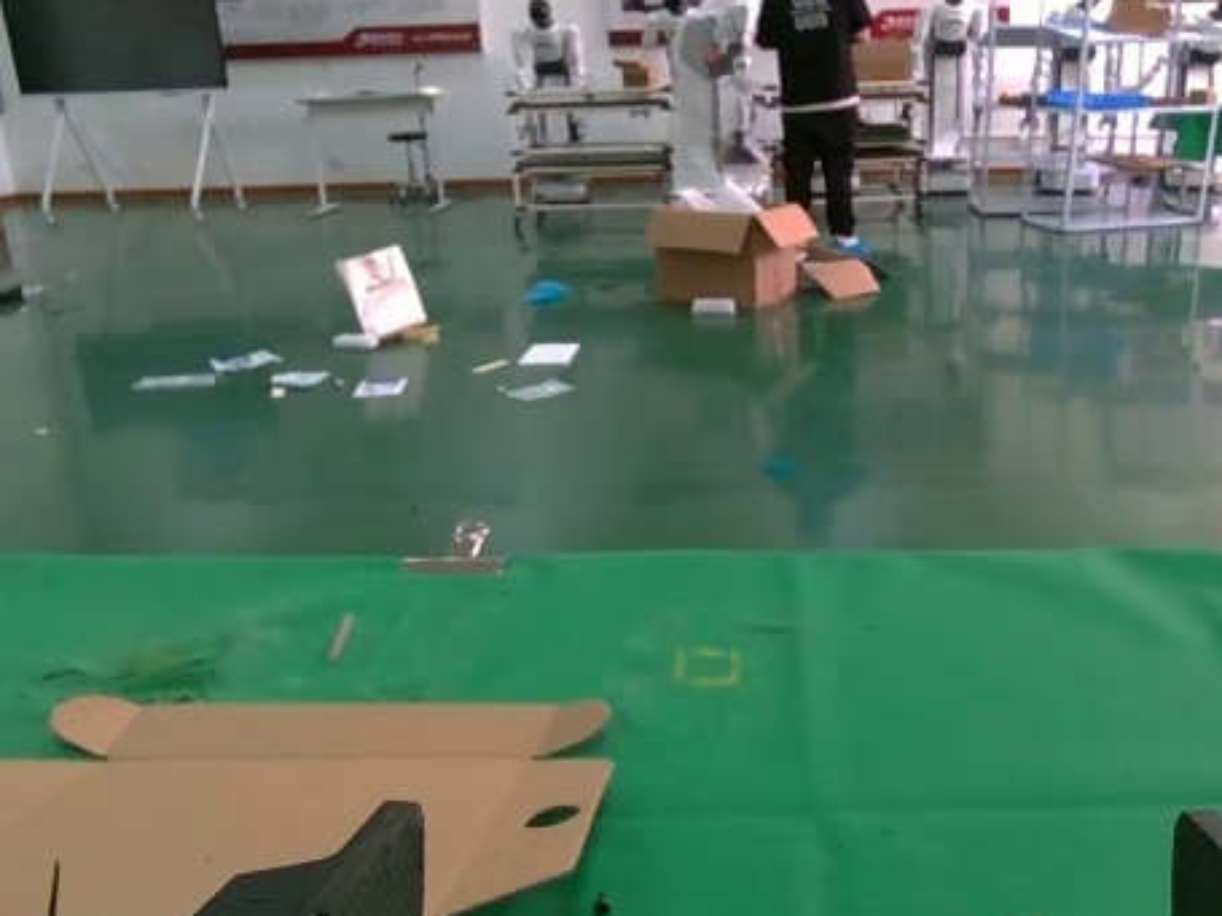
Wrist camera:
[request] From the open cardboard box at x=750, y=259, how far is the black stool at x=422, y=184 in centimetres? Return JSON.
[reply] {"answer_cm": 403.8}
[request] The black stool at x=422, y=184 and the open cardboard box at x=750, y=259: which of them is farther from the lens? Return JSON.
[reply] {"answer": "black stool"}
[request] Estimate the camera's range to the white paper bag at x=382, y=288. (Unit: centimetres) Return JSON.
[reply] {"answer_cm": 402.6}
